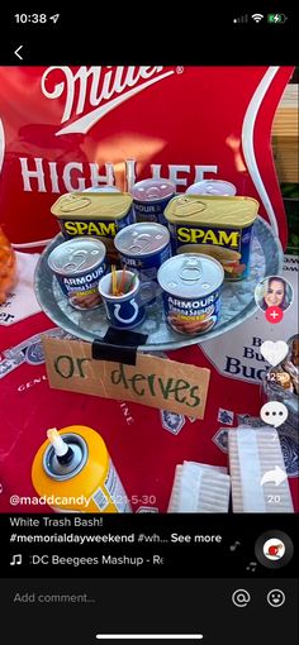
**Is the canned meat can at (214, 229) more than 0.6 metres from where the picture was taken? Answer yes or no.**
yes

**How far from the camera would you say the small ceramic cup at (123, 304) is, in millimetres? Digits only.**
765

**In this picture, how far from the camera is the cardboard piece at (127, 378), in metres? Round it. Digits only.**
0.77

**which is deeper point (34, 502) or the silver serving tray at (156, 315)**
silver serving tray at (156, 315)

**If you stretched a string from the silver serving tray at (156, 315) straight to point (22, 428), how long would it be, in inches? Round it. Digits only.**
7

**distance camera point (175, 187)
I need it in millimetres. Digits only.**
826

